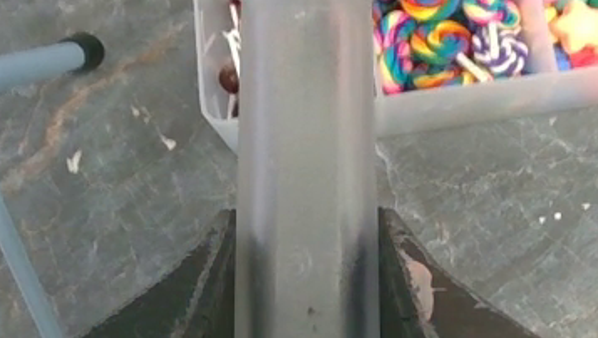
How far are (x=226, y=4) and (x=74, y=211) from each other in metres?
0.123

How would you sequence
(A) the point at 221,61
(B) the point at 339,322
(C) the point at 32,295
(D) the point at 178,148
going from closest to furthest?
(B) the point at 339,322, (C) the point at 32,295, (A) the point at 221,61, (D) the point at 178,148

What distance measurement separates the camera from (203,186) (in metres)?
0.346

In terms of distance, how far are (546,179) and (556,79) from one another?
0.058 metres

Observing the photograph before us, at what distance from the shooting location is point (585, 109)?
336mm

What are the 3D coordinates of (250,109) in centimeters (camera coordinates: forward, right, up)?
(12.6, -0.8, 1.0)

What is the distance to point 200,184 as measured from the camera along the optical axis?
347 mm

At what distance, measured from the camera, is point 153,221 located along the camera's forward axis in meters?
0.345

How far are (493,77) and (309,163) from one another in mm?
211

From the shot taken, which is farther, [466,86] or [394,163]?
[394,163]

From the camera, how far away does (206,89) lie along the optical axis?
0.990ft

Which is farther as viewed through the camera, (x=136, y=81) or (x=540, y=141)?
(x=136, y=81)

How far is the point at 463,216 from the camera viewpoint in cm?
33.0

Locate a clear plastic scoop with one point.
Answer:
(307, 84)

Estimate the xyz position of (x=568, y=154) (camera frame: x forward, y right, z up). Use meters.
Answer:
(0.331, 0.124, 0.007)

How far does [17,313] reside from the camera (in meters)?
0.341

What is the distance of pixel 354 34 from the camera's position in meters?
0.129

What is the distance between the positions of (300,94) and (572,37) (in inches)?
8.92
